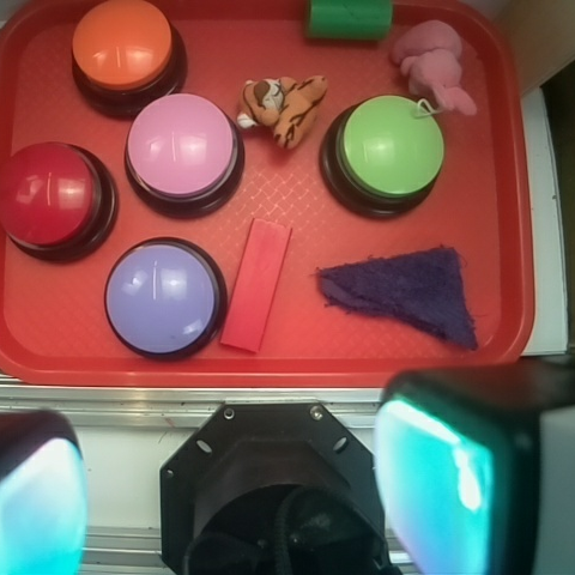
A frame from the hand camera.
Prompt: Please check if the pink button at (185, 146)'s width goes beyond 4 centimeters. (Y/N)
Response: Y

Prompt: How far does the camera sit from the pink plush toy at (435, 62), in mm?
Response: Around 267 millimeters

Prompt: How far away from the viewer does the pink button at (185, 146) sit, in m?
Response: Around 0.270 meters

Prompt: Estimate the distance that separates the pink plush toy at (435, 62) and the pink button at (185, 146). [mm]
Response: Around 187 millimeters

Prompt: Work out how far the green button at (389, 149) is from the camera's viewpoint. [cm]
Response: Around 26.2 centimeters

